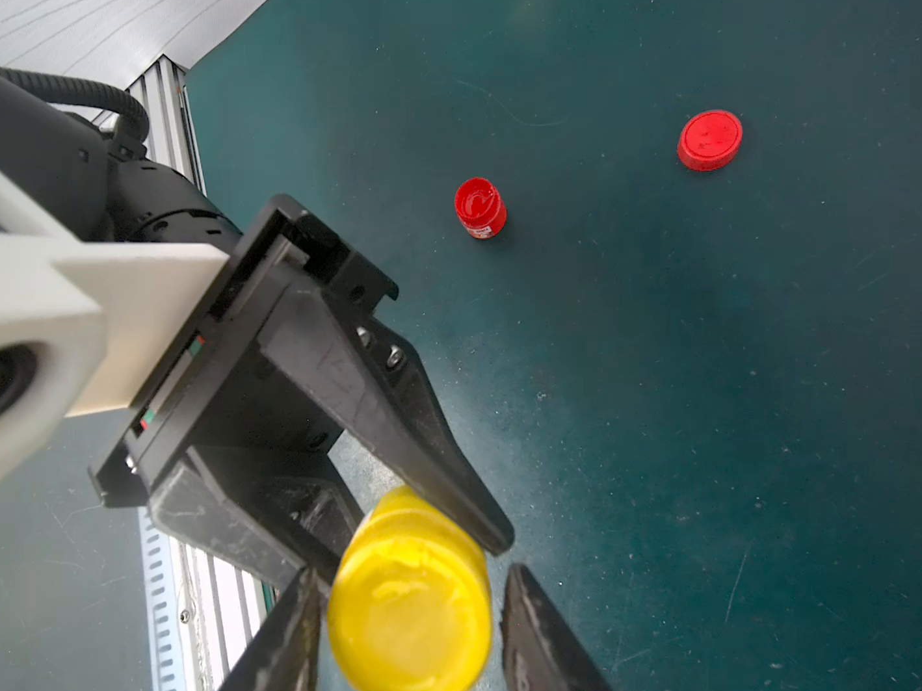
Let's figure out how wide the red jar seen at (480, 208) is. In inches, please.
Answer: Roughly 1.3 inches.
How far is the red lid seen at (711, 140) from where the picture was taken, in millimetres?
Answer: Roughly 280 millimetres.
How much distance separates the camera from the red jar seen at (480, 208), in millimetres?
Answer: Roughly 314 millimetres.
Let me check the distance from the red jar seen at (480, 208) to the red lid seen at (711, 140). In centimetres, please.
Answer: Roughly 14.8 centimetres.
